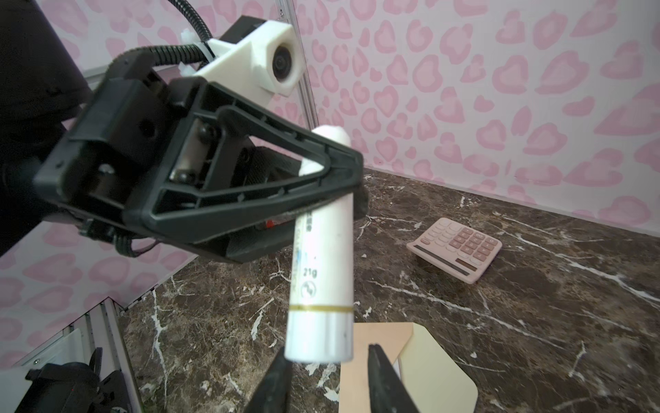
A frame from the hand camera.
Am I right that the spot at (x=449, y=212) is closer to the camera than the spot at (x=283, y=121), or not?

no

Am I right that the spot at (x=328, y=343) is closer to the camera than the spot at (x=109, y=31), or not?

yes

Am I right that the spot at (x=106, y=127) is closer to the camera than the spot at (x=93, y=39), or not?

yes

I'd like the distance from the camera to the spot at (x=152, y=114). (Unit: metres)

0.090 meters

Let me check the distance from the spot at (x=93, y=39) to the spot at (x=109, y=31). (Unit: metres)

0.031 meters

Say how far the spot at (x=283, y=121) is from the spot at (x=152, y=114). (Unit: metres)

0.050 meters

